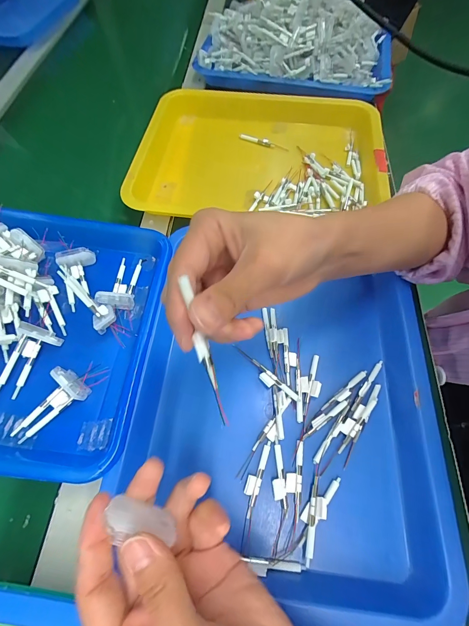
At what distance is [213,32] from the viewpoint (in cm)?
52.2

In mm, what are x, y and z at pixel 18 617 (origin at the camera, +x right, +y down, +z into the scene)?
(-134, 188, 184)

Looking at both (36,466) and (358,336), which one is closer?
(36,466)

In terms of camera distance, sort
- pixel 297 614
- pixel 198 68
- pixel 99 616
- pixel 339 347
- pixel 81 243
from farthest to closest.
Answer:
pixel 198 68, pixel 81 243, pixel 339 347, pixel 297 614, pixel 99 616

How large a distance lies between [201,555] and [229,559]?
15 mm

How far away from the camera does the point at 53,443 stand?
25.3 cm

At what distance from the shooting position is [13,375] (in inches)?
10.54

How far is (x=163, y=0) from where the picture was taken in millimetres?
873

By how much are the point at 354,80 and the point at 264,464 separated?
0.571 metres

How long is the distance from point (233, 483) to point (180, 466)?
47mm

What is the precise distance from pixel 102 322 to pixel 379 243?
0.806ft

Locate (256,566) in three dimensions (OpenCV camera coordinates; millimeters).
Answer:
(16, 188, 221)

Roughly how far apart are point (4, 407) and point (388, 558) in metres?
0.340

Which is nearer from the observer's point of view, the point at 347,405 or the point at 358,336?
the point at 347,405

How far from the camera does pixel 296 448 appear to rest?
26.0 centimetres

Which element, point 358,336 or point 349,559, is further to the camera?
point 358,336

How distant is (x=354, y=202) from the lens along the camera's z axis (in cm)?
38.6

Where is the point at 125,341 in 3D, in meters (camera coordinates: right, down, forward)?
(-0.109, 0.028, 0.297)

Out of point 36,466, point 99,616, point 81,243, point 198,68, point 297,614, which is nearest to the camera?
point 99,616

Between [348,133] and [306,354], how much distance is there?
37.4cm

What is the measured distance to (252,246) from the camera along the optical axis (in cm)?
15.5

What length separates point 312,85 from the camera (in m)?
0.476

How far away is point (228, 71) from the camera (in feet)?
1.606
